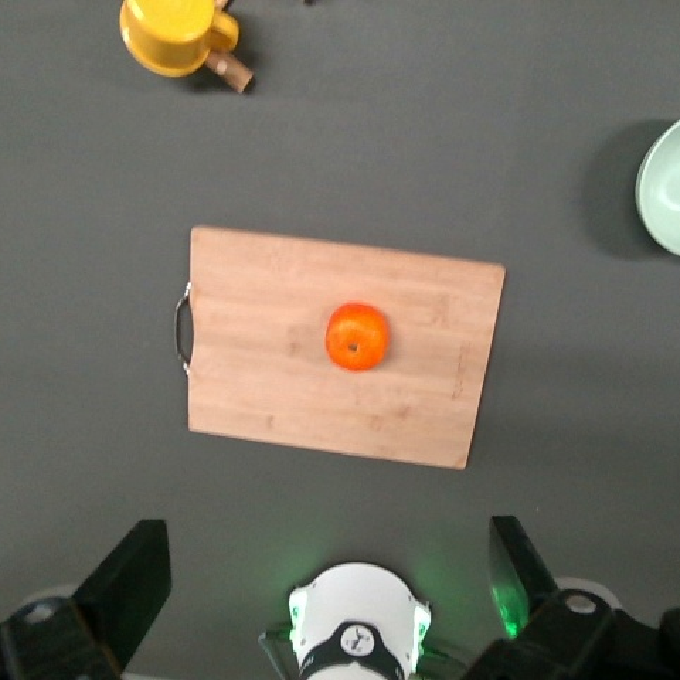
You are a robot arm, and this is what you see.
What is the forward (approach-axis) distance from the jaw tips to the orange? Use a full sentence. Counting only the direction the gripper points, the orange is ahead of the jaw tips by 14.9 in.
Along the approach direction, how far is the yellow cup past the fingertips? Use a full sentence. Along the gripper's pointing direction, the yellow cup lies ahead of the fingertips by 11.5 in.
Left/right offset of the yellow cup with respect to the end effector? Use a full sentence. Lining my fingers up with the yellow cup takes a sideways move of 5.7 in to the left.
